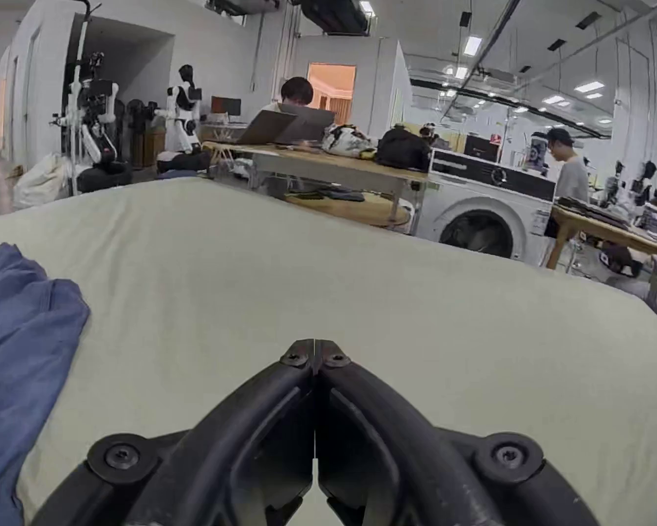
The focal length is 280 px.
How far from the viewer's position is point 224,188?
104.9 centimetres

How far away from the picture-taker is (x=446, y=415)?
28.5 centimetres

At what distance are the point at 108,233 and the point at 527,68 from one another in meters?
9.683

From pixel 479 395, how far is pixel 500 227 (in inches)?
39.41

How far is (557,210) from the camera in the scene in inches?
36.79

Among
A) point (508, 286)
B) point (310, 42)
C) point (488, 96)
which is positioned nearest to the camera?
point (508, 286)

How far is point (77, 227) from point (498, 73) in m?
9.125

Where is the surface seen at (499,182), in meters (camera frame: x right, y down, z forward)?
(0.705, -0.302, 0.975)

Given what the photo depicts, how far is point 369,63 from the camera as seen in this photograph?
15.950 ft

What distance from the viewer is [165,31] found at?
9.425 ft

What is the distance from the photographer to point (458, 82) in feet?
20.839

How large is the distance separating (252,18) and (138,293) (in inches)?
264.06

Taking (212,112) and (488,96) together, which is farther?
(488,96)

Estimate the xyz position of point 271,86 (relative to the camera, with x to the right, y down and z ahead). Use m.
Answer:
(-1.193, -3.679, 4.966)

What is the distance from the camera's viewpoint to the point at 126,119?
332.6 cm

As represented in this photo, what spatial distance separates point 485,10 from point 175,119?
310.25 inches

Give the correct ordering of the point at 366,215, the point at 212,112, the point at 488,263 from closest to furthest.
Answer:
the point at 488,263
the point at 366,215
the point at 212,112

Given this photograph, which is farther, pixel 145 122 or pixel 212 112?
pixel 212 112

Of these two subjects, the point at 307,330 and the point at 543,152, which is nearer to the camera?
the point at 307,330

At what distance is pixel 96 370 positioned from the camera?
236 millimetres

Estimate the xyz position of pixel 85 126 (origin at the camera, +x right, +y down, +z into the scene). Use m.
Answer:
(-2.363, -1.222, 1.771)

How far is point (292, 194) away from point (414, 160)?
843 mm

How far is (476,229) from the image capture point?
3.683 feet
